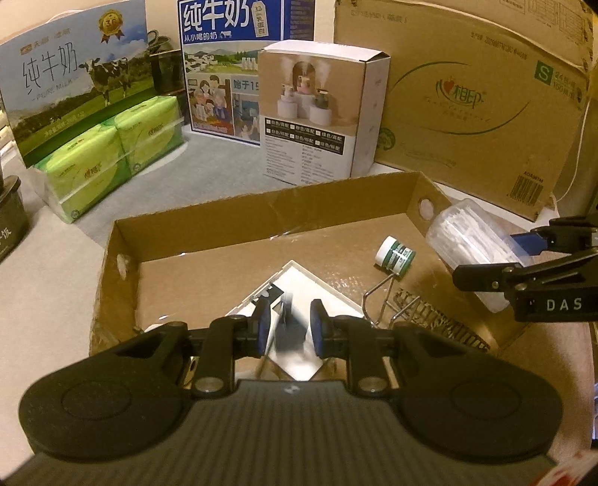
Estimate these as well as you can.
(1) Can you tell if the shallow cardboard tray at pixel [261, 209] is more than 50 cm away from the camera? Answer in JSON.
Solution: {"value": false}
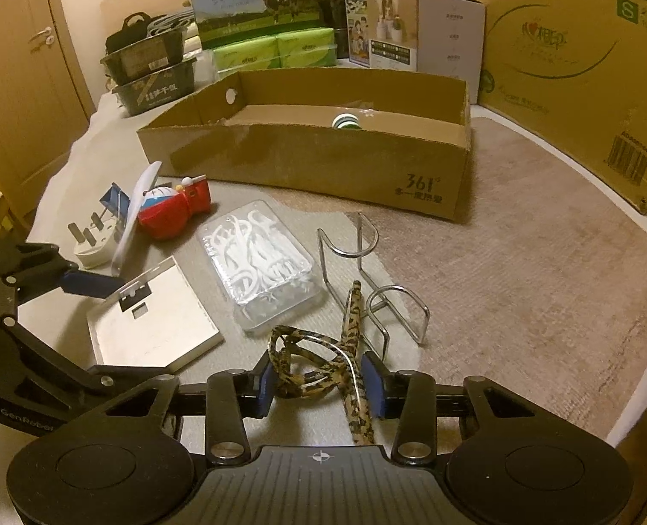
(2) Can you tell if the open cardboard box at pixel [321, 167] is more than 15 cm away from the camera? Answer in JSON.
Solution: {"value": true}
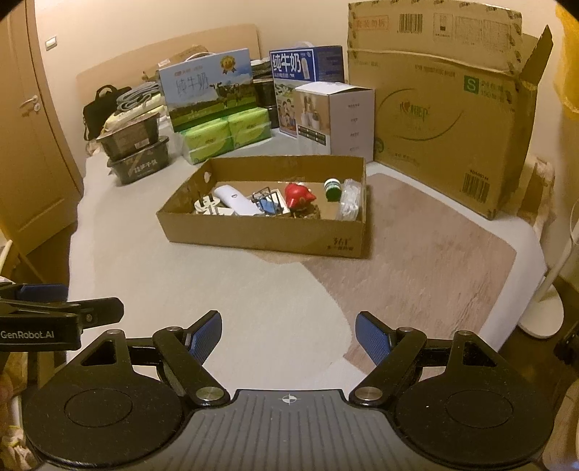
(3) Can you tell if the small green-capped bottle at pixel [332, 188] is more than 70 cm away from the camera? Answer in JSON.
Solution: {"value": false}
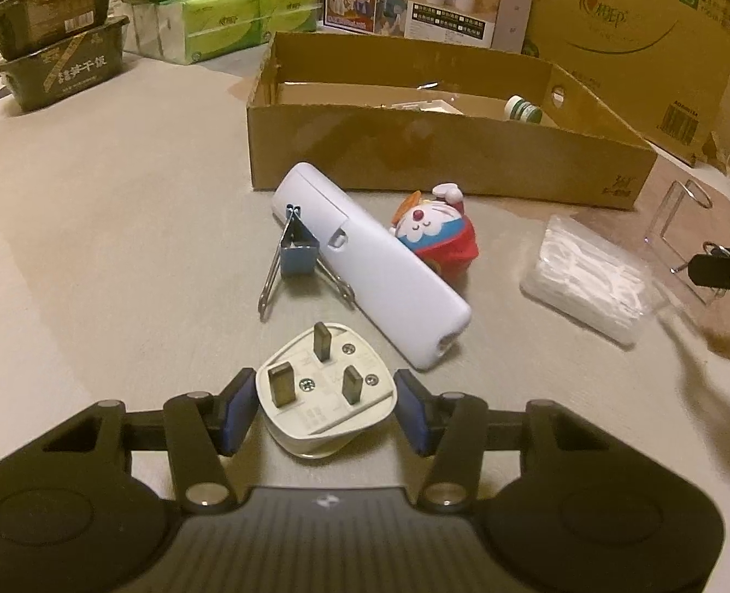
(4) Can you tell if the spot at [382, 432] is more than 9 cm away from the camera? Answer in JSON.
Solution: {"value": true}
